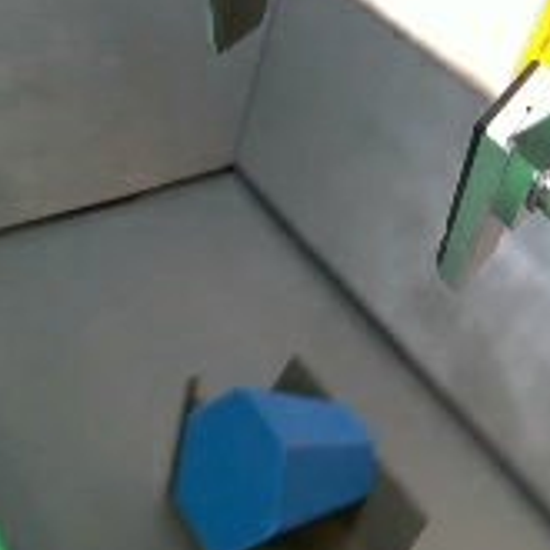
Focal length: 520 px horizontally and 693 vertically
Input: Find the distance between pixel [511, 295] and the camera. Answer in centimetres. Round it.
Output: Its depth is about 44cm.
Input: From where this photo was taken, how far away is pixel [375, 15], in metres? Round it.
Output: Roughly 0.56m from the viewpoint.
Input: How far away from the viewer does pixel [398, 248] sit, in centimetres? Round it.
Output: Depth: 48cm.
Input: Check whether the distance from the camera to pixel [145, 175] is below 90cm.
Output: Yes
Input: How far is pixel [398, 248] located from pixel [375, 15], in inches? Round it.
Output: They're about 8in apart.
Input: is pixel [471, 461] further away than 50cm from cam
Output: No
